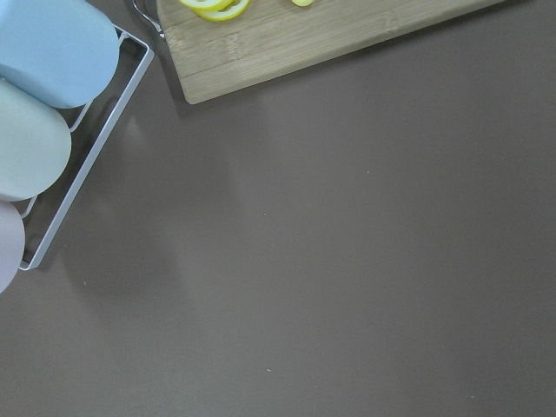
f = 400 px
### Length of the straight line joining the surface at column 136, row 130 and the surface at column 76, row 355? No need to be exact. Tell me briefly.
Best guess: 9 in.

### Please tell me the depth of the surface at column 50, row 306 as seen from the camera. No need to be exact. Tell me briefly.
The depth is 15 in.

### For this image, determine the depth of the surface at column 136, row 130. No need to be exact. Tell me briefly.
15 in.

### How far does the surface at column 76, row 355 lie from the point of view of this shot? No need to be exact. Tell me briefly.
About 15 in from the camera.

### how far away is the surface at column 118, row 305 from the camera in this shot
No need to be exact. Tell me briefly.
It's about 15 in away.

